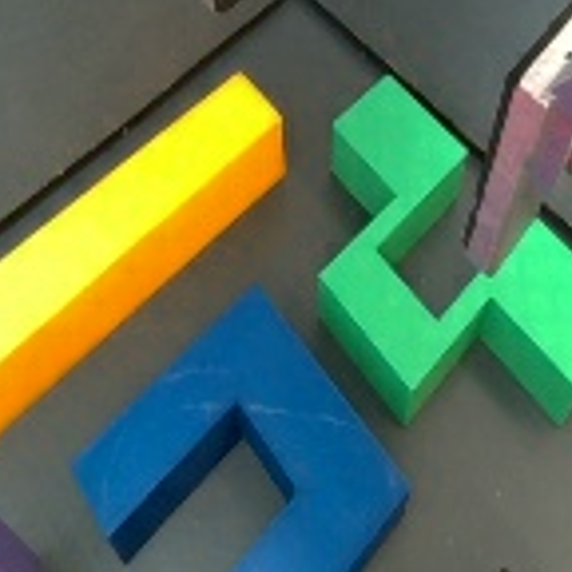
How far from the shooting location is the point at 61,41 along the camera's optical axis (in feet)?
1.151

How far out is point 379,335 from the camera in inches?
11.18

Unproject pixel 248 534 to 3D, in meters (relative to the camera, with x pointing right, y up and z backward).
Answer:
(-0.016, -0.081, -0.282)

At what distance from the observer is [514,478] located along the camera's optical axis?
0.938 ft

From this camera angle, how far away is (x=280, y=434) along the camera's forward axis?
26.7 cm

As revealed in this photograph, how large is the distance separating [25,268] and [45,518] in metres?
0.086

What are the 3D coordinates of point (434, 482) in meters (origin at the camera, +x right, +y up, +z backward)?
(0.068, -0.067, -0.287)

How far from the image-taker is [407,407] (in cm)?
28.6

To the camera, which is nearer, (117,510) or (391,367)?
(117,510)

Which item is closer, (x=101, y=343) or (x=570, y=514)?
(x=570, y=514)

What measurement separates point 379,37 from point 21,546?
11.43 inches

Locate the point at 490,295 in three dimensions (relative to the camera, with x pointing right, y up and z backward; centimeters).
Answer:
(9.7, -0.3, -29.0)

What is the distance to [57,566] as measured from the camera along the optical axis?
0.917 feet

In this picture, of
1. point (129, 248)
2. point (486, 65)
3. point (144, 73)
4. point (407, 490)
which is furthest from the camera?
point (144, 73)

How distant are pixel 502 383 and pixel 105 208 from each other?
0.206 m

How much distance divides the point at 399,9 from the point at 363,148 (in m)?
0.097

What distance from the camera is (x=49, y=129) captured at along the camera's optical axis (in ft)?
1.159

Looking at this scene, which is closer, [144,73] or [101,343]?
[101,343]

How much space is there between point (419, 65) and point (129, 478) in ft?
0.812

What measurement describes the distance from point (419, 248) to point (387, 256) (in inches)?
1.07

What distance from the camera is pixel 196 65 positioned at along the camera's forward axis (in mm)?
401

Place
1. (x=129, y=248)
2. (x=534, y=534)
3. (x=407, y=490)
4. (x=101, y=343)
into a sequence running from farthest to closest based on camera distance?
(x=101, y=343)
(x=129, y=248)
(x=534, y=534)
(x=407, y=490)

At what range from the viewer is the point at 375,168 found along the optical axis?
0.324 meters
